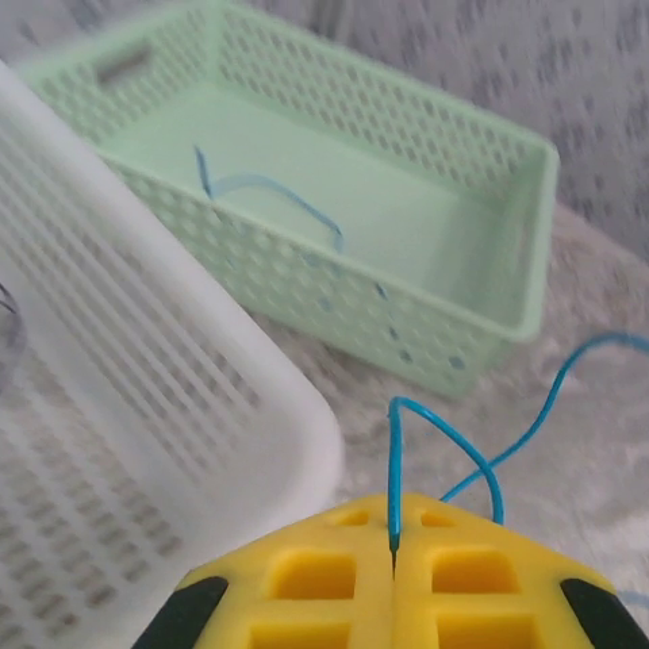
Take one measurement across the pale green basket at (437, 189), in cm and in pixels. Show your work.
True size ≈ 33.5 cm
Edge pixels: (33, 62), (543, 288)
Apparent size = √((543 - 33)² + (288 - 62)²) = 558 px
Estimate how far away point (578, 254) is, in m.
0.512
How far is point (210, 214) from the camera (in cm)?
29.1
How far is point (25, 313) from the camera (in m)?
0.289
